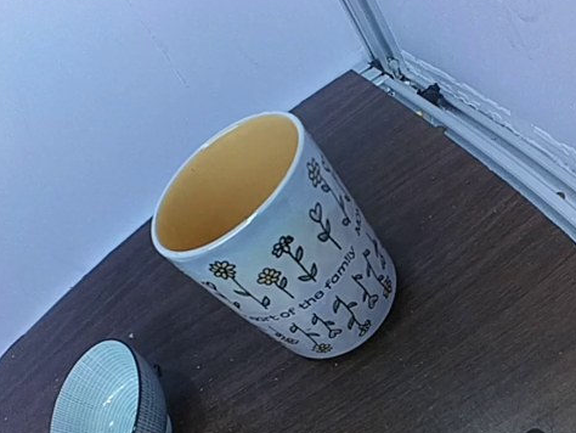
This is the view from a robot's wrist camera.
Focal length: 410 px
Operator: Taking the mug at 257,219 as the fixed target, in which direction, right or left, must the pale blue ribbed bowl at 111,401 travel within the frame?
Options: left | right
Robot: right
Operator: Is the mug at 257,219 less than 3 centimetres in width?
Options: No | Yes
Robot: No
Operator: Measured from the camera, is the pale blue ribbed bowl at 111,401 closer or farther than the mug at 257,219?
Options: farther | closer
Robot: farther
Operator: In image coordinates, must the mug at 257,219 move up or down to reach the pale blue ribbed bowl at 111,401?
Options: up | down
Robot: down
